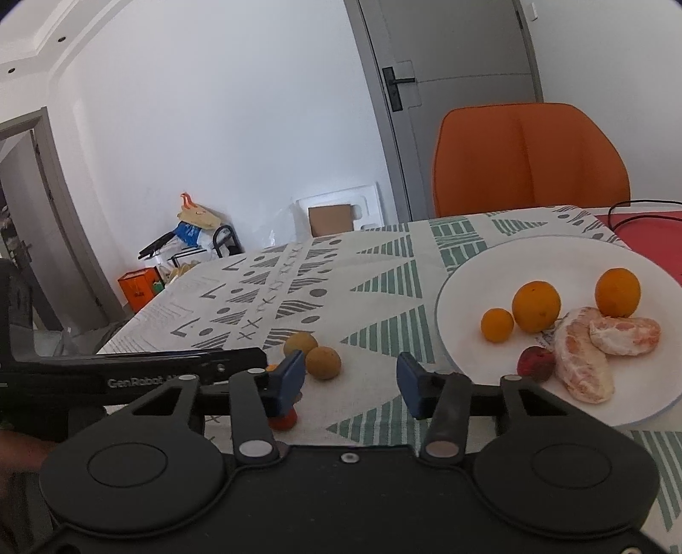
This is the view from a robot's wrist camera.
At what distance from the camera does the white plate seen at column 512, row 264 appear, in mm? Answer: About 251 millimeters.
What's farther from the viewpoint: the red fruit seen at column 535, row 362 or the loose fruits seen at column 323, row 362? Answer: The loose fruits.
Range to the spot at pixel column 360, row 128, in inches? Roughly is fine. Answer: About 58 inches.
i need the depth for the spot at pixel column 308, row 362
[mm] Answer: About 230 millimeters.
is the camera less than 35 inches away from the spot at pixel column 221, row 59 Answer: No.
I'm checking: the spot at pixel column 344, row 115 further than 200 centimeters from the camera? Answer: No.
